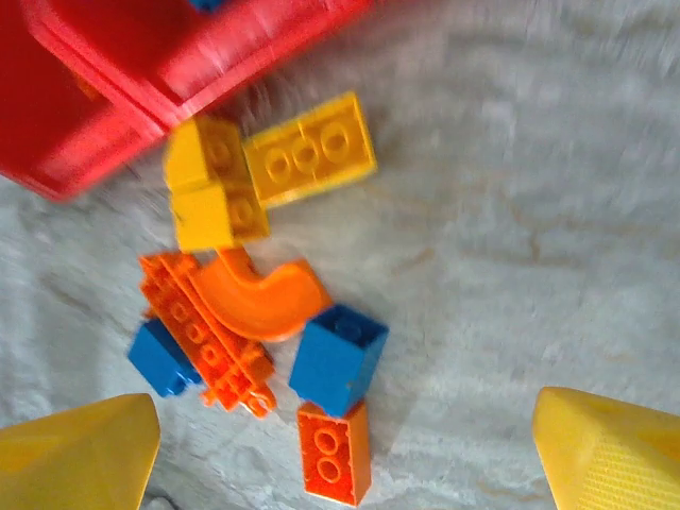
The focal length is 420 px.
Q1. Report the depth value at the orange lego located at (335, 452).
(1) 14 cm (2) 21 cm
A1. 2

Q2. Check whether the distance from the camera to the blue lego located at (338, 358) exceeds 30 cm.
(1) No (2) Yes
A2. 1

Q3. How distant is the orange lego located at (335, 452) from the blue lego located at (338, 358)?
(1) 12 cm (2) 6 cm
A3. 2

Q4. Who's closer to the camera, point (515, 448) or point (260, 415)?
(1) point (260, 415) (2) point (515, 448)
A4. 2

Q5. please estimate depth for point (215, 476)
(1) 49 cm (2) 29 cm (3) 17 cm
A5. 2

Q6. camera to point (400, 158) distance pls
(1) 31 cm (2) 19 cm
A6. 2

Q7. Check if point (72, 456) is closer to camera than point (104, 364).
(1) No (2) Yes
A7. 2

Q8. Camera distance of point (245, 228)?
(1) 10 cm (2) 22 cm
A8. 2

